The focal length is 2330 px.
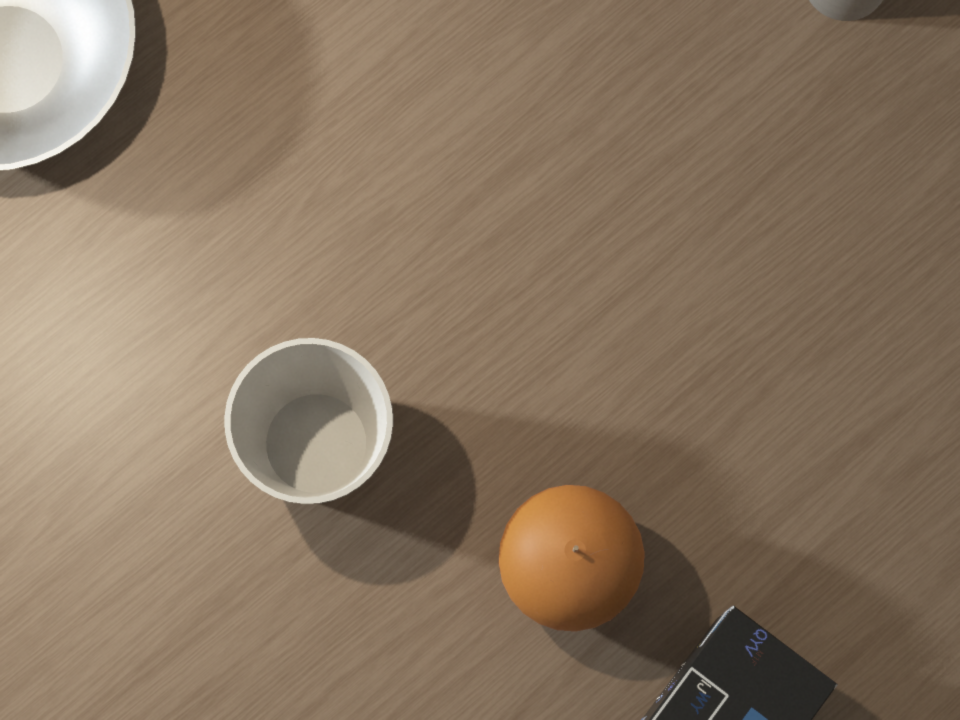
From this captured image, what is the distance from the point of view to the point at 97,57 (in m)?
1.298

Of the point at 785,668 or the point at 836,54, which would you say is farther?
the point at 836,54

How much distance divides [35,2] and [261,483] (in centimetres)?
32.4

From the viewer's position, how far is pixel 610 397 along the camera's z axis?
4.188 feet

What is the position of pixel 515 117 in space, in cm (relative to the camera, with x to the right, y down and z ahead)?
(2.0, -13.6, 130.7)

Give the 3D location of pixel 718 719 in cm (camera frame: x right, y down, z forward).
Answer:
(12.0, 18.0, 116.5)

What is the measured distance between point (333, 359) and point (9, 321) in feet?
0.637

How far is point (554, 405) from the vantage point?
1275 millimetres

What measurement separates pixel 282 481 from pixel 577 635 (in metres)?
0.179

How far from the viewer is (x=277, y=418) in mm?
1267

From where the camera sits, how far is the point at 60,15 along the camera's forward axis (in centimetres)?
131.0

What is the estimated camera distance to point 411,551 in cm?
125.8

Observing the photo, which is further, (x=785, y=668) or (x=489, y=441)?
(x=489, y=441)

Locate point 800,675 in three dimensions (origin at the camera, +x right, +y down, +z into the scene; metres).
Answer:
(0.161, 0.159, 1.170)

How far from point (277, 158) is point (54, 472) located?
0.700ft

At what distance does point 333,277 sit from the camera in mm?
1288

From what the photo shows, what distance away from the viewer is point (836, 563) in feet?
4.135

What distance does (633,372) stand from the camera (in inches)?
50.38

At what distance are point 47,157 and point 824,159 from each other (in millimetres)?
429
